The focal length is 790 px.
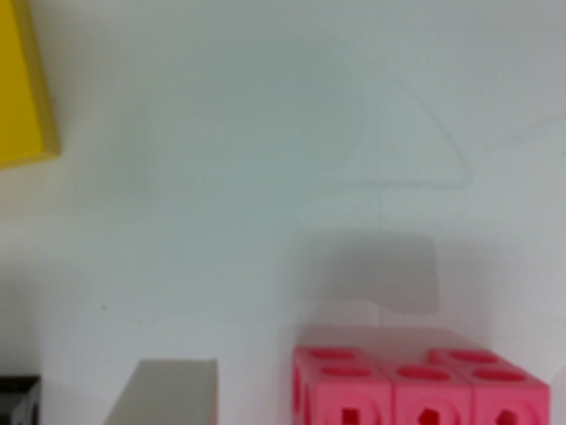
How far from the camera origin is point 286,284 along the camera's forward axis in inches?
9.14

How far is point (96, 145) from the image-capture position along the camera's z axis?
0.225 meters

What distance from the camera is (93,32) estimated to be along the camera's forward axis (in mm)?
224

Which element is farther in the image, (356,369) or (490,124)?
(490,124)

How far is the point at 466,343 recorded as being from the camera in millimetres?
238

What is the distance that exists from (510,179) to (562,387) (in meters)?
0.064

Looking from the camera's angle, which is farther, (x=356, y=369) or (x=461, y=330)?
(x=461, y=330)

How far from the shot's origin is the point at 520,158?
0.785ft

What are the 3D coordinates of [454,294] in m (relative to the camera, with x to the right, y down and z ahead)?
(0.051, 0.024, 0.238)

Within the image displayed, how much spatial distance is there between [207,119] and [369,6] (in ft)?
0.193

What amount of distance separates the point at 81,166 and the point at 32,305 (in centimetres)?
4.2

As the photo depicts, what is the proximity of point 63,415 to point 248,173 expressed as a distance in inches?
3.40

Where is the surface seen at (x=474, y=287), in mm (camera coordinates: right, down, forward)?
(57, 22, 238)

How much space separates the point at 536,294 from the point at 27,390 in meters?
0.148

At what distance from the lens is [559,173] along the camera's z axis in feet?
0.789

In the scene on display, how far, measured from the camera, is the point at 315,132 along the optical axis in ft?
0.761

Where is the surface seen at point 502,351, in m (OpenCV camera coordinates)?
(0.065, 0.041, 0.239)

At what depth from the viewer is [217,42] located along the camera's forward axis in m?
0.228

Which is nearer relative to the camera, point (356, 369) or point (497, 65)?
point (356, 369)

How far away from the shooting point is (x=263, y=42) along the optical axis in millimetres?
230

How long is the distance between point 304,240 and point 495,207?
5.8 centimetres
